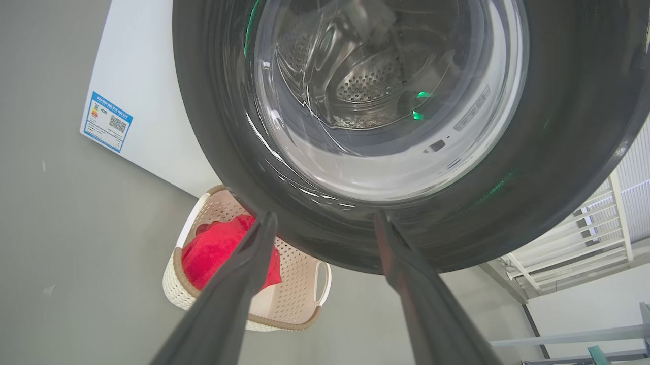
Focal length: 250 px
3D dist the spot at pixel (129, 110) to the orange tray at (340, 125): Not found
